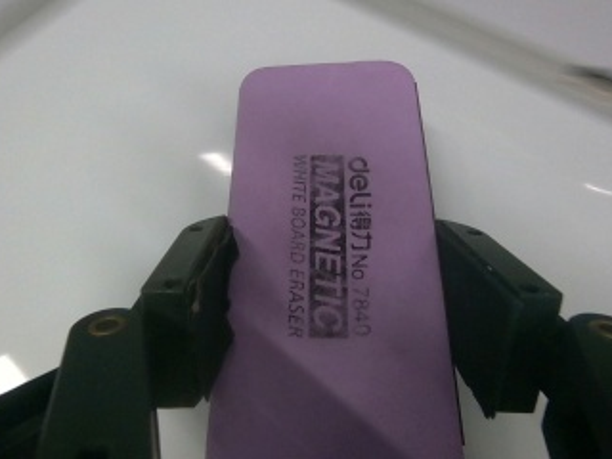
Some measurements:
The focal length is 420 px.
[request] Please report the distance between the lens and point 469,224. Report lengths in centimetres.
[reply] 13.3 centimetres
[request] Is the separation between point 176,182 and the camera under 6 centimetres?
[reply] nope
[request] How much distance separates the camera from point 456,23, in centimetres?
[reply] 16.8 centimetres
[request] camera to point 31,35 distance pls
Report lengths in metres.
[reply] 0.167 metres
